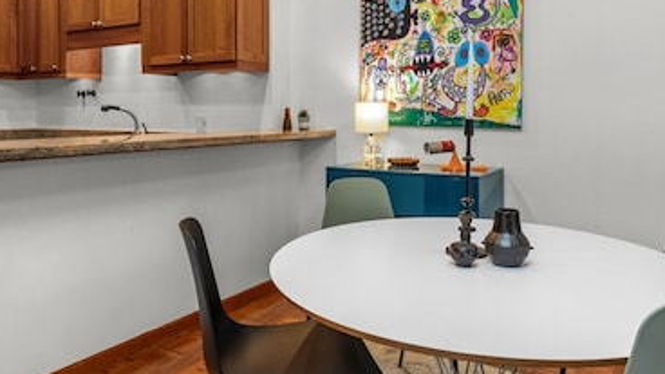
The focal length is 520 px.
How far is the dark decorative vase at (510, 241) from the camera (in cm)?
140.5
